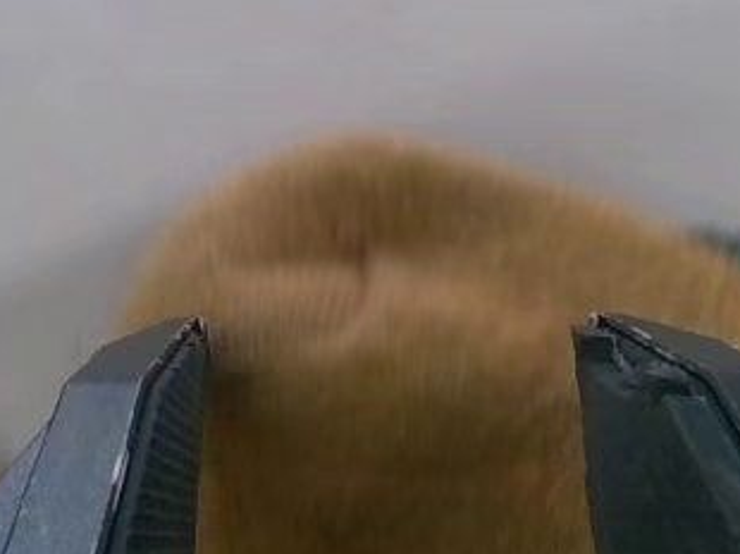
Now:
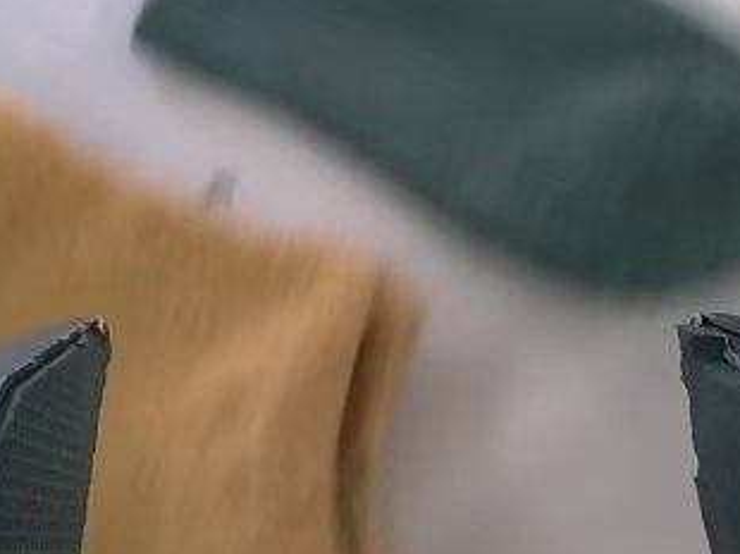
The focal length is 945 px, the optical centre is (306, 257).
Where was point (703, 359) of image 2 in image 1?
on the gripper
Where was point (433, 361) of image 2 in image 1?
out of view
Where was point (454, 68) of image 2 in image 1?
hidden
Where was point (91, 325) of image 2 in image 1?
on the gripper
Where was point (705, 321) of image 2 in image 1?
on the gripper
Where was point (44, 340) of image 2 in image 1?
on the gripper
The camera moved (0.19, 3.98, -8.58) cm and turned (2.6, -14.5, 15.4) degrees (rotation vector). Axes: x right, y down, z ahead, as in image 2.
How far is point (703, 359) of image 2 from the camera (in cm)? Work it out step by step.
In image 1: it moves with the camera, so can't triangulate
Depth by eye ≈ 9.7 cm
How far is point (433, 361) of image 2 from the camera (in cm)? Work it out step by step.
In image 1: out of view, so can't triangulate
Depth by eye ≈ 19.2 cm
